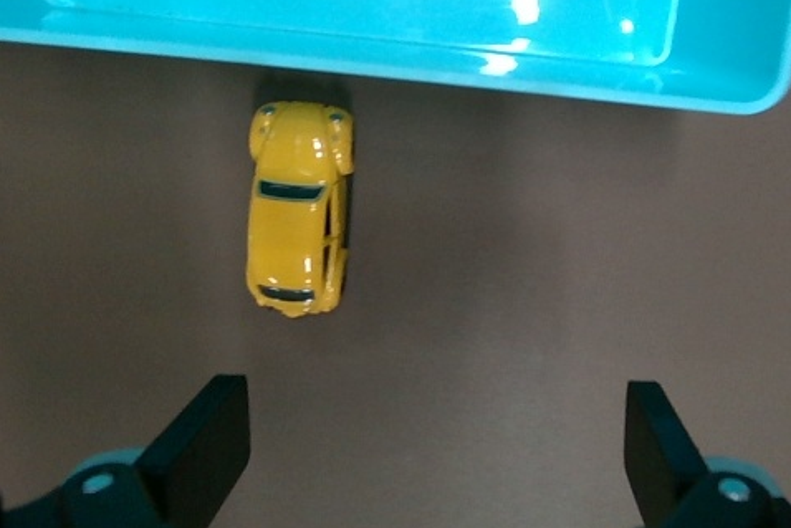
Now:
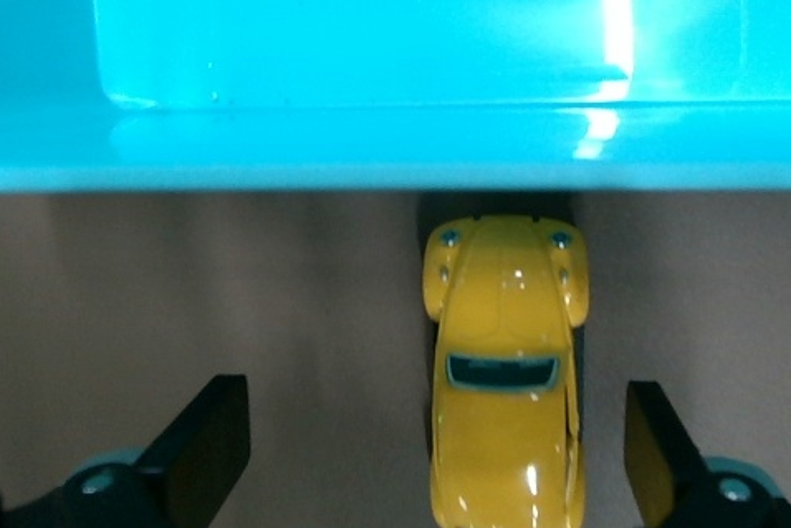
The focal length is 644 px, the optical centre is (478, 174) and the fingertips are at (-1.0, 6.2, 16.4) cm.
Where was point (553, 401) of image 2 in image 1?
[319, 210]
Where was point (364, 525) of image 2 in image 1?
[205, 297]
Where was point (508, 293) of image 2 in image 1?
[299, 146]
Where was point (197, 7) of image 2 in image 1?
out of view
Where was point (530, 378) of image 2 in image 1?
[306, 195]
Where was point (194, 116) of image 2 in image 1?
[103, 16]
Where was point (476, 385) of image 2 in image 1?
[274, 197]
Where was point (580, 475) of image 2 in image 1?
[338, 263]
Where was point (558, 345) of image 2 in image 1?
[327, 179]
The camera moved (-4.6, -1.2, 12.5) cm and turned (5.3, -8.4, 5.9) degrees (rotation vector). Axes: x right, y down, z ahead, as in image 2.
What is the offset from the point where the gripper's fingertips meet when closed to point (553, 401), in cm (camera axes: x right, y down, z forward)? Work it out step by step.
In image 1: (319, 210)
Lens distortion: small
With the camera's turn undone = (319, 210) rotated by (-5.3, 8.4, -5.9) degrees = (423, 280)
Parallax in x = 423 − 553 = -130 px
Pixels from centre = 423 − 478 = -55 px
Depth = (focal length × move right − pixels from centre × move ahead) / parallax = (644 × (-4.6) − (-55) × 12.5) / (-130) = (-2962.4 − (-687.5)) / (-130) = -2274.9 / (-130) = 17.5 cm
Right of the camera = (x − centre x) × depth / focal length = (553 − 478) × 17.5 / 644 = 2.0 cm
Down from the camera = (y − centre y) × depth / focal length = (401 − 174) × 17.5 / 644 = 6.2 cm
Offset = (right, down, depth) − fingertips = (2.0, 6.2, 17.5) − (-1.0, 6.2, 16.4) = (3.0, 0.0, 1.1) cm
Between the fingers? maybe
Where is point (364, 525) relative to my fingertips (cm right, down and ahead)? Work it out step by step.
In image 1: (205, 297)
Lens distortion: small
With the camera's turn undone = (205, 297) rotated by (-5.3, 8.4, -5.9) degrees = (322, 375)
Parallax in y = 375 − 525 = -150 px
Pixels from centre = 375 − 174 = 201 px
Depth = (focal length × move down − pixels from centre × move ahead) / parallax = (644 × (-1.2) − 201 × 12.5) / (-150) = (-772.8 − 2512.5) / (-150) = -3285.3 / (-150) = 21.9 cm
Right of the camera ≈ -3.9 cm
Down from the camera ≈ 12.1 cm
Offset = (right, down, depth) − fingertips = (-3.9, 12.1, 21.9) − (-1.0, 6.2, 16.4) = (-2.9, 5.9, 5.5) cm
Between the fingers? no
